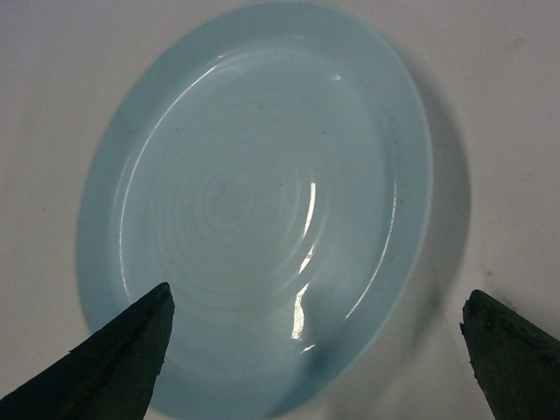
depth reading for the spot at (276, 276) - 148 mm
camera-to-spot at (348, 39) distance - 150 mm
est. distance the spot at (101, 31) to the spot at (225, 404) - 277 mm
farther from viewpoint the spot at (530, 244) vs the spot at (101, 31) - the spot at (101, 31)
nearer of the spot at (122, 244) and the spot at (514, 59) - the spot at (514, 59)
